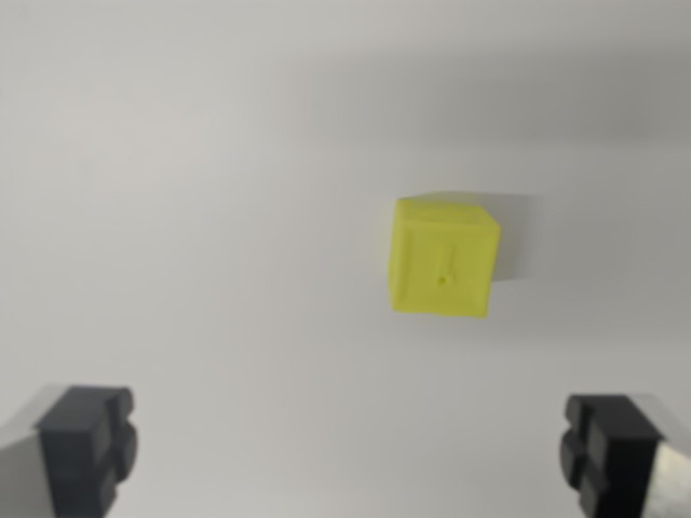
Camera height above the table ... 338 millimeters
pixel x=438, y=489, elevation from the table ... 0 millimeters
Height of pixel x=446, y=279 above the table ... 50 millimeters
